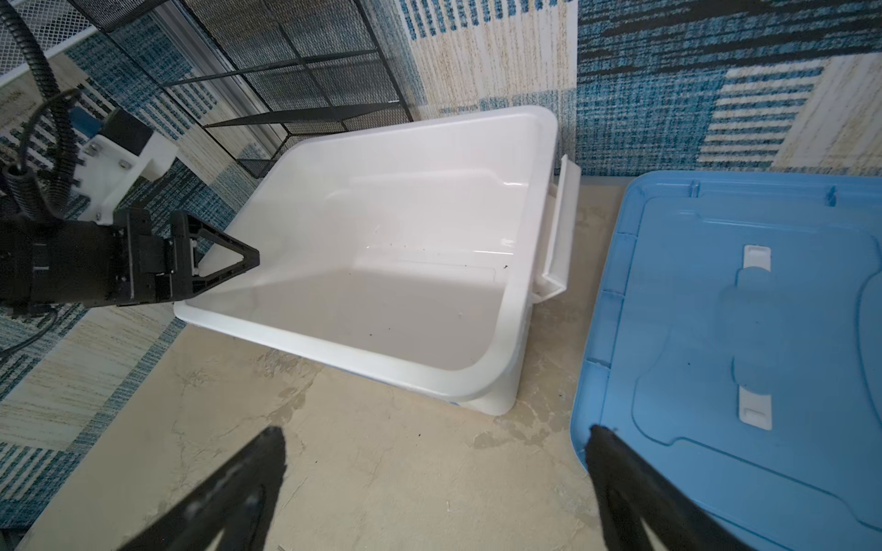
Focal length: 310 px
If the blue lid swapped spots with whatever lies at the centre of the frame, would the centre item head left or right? right
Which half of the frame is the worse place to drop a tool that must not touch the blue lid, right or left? right
